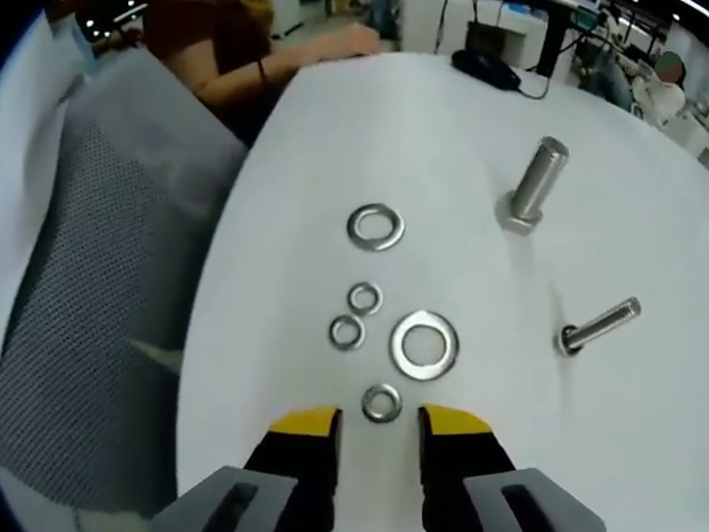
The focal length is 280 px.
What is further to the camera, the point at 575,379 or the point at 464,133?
the point at 464,133

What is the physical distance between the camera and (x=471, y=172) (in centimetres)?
19.4

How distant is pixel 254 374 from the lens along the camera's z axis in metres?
0.136

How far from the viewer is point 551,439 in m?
0.099

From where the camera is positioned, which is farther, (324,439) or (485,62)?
(485,62)

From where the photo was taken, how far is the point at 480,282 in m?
0.149

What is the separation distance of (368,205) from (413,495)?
175 mm

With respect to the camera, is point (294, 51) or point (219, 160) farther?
point (294, 51)

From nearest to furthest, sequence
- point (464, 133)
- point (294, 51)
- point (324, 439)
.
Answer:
point (324, 439), point (464, 133), point (294, 51)

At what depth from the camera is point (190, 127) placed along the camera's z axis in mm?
200

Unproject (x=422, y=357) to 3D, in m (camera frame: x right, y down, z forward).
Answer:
(0.034, 0.046, 0.132)

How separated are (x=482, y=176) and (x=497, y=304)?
10.7 cm

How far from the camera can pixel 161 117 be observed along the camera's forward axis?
0.557 feet

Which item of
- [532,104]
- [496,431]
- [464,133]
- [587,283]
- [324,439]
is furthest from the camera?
[532,104]

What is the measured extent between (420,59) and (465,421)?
0.456 metres

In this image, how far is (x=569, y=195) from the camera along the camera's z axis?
0.178 meters

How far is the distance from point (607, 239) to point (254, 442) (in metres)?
0.285

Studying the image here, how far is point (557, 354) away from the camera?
12.2 cm

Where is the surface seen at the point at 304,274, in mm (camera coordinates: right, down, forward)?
(-30, 5, 163)

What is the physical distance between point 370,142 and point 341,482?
241 millimetres

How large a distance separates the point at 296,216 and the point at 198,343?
4.17 inches

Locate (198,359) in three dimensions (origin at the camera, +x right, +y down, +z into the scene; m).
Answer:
(-0.095, 0.055, 0.142)

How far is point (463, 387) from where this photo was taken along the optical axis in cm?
12.2
